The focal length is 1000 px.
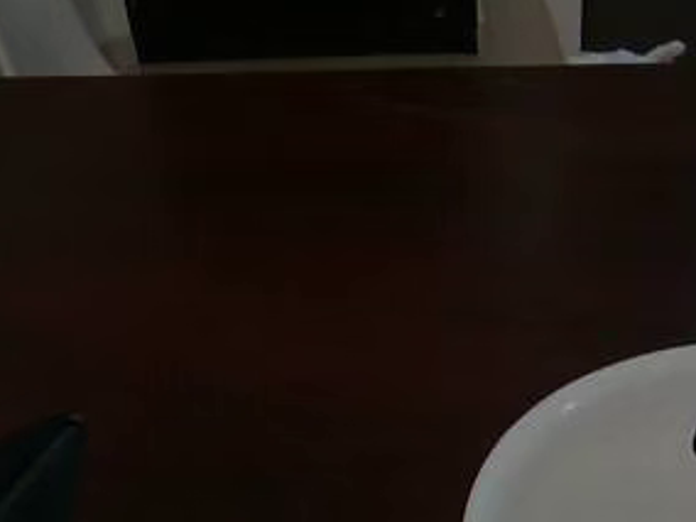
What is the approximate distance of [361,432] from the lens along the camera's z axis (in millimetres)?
316

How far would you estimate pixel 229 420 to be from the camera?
12.95 inches

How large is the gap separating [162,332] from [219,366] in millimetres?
38

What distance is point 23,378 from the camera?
0.367 meters

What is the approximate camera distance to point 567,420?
0.248m

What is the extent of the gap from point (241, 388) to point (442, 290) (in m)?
0.095

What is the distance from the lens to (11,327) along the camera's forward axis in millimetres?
404

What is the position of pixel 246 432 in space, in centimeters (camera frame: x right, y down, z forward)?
(-3.3, 5.6, 32.2)

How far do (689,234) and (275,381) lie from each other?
18.4cm

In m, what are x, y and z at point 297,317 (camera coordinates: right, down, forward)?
(-0.020, 0.022, 0.387)

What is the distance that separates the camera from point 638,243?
1.366 ft

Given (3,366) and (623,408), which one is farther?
(3,366)

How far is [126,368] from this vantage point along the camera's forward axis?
0.365 m

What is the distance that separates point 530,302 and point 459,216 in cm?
8.4

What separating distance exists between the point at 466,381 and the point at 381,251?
108 millimetres

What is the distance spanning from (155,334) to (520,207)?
0.574ft

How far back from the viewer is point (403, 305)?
388 millimetres

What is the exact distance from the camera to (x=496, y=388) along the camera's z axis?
0.330 metres

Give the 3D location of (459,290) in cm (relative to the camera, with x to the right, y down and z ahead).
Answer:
(4.2, 1.2, 39.6)
